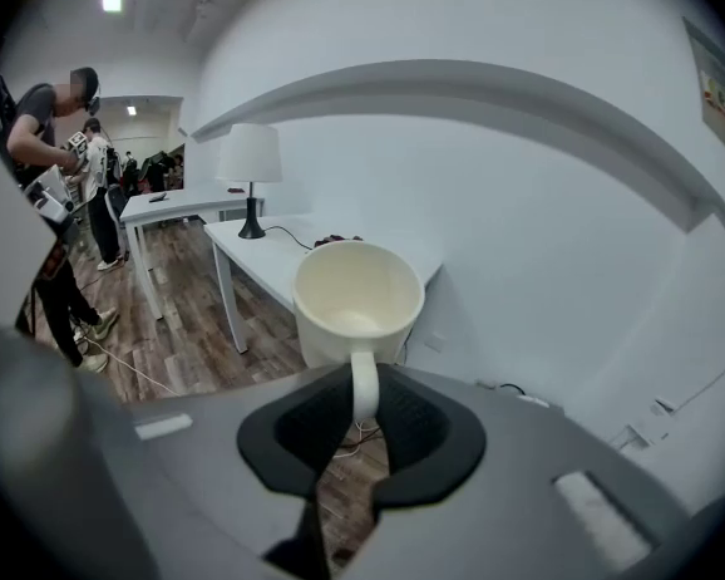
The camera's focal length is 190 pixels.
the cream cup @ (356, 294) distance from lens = 14.0 cm
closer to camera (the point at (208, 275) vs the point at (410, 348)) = The point at (410, 348)
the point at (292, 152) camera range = 96.6 cm
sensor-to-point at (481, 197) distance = 54.8 cm
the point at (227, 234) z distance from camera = 56.4 cm
